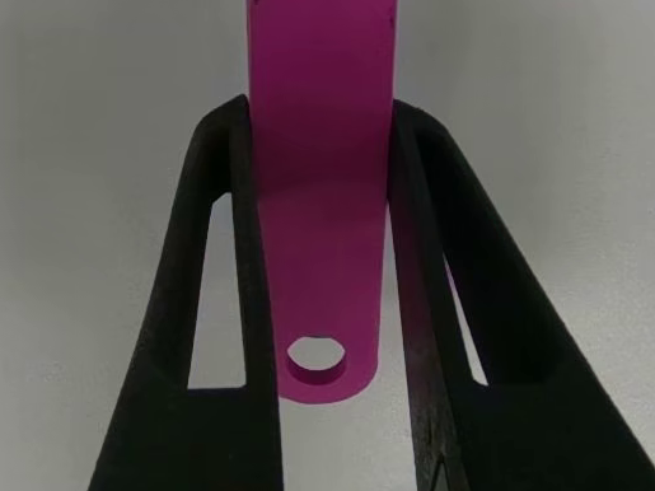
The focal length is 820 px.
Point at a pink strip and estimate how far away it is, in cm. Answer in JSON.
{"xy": [327, 29], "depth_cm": 10.7}
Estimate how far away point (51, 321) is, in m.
0.161
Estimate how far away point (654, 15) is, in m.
0.147
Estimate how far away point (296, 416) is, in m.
0.162
